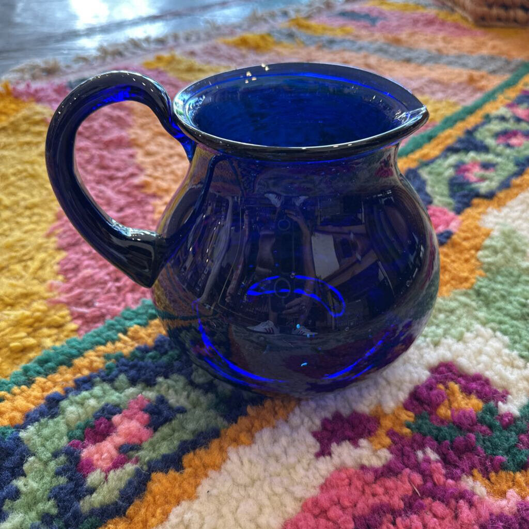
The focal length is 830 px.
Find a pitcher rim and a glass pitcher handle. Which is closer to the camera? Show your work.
Pitcher rim: at (310, 151), depth ≈ 34.0 cm
Glass pitcher handle: at (75, 195), depth ≈ 39.5 cm
Compare the depths: 34.0 < 39.5
Answer: pitcher rim
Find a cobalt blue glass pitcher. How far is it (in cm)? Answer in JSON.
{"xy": [273, 221], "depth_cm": 36.5}
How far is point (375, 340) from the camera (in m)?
0.379
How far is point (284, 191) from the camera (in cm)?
36.0
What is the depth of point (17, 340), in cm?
47.8
